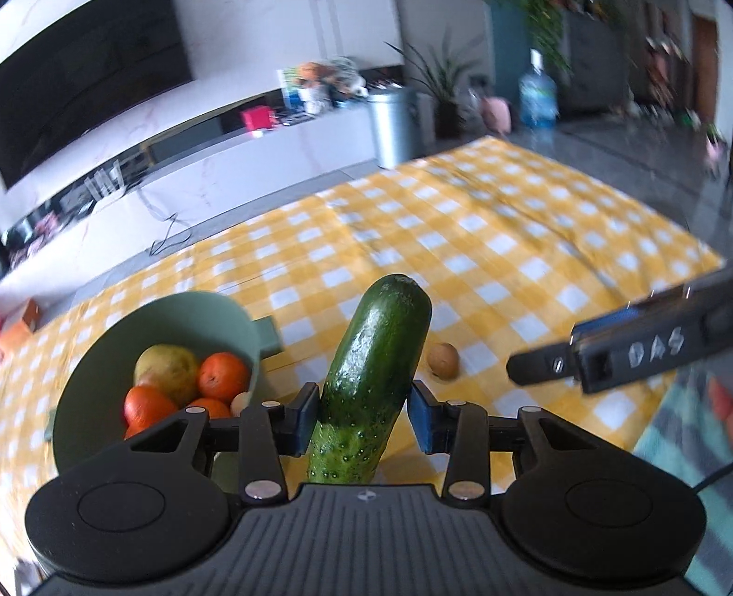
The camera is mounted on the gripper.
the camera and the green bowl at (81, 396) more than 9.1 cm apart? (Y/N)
Y
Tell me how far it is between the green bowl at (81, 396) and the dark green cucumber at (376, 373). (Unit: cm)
Taking depth into account, the green bowl at (81, 396) and the dark green cucumber at (376, 373) are 27.5 cm apart.
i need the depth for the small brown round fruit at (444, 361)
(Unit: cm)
Seen from the camera, the small brown round fruit at (444, 361) lies at a depth of 26.0 cm.
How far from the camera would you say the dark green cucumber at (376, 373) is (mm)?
From the viewpoint of this photo, the dark green cucumber at (376, 373) is 129 mm away.
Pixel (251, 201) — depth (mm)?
The range from the camera to pixel (251, 201) is 1641 mm.
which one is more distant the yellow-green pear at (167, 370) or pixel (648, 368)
Between the yellow-green pear at (167, 370) and pixel (648, 368), the object deeper in the scene is the yellow-green pear at (167, 370).
